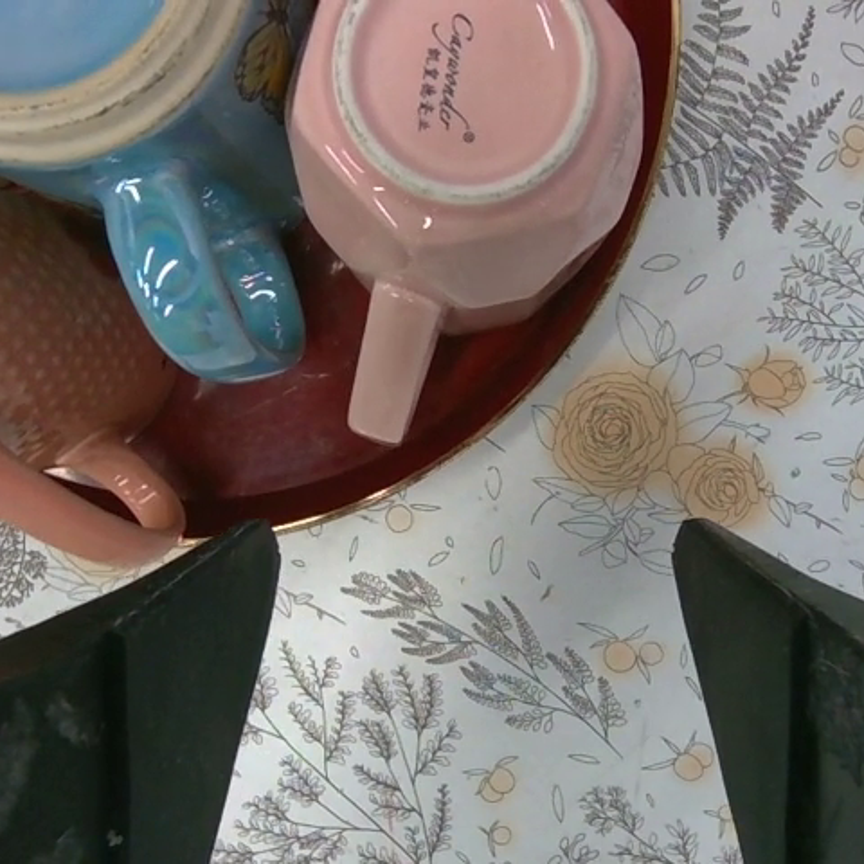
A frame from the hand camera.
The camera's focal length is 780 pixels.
Which way would a fan aimed from the blue mug @ (114, 99) at the pink faceted mug @ (463, 125) push the air, left or right as seen by the camera?

Right.

Is this statement true or false: the blue mug @ (114, 99) is not to the right of the pink faceted mug @ (463, 125)?

True.

